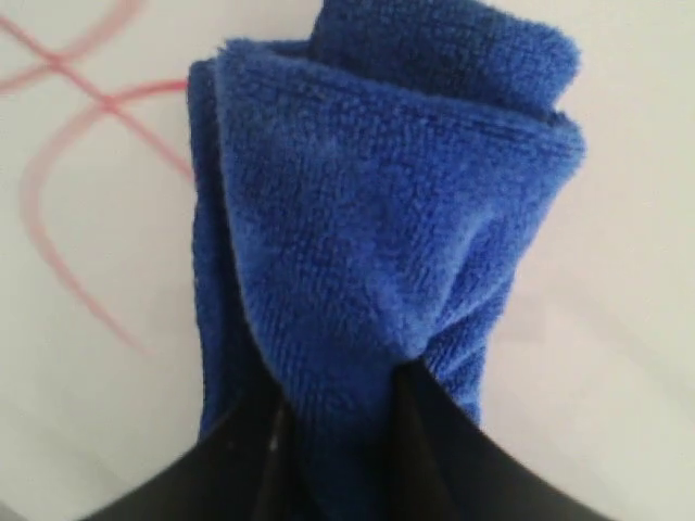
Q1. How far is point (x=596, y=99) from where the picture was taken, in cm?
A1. 13.2

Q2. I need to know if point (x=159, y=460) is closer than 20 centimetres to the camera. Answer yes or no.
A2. Yes.

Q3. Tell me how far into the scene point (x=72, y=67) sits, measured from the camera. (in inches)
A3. 5.4

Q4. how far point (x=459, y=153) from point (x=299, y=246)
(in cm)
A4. 3.0

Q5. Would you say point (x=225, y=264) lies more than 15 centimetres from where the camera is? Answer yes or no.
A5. No.

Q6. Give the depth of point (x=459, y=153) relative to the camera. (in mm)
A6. 85

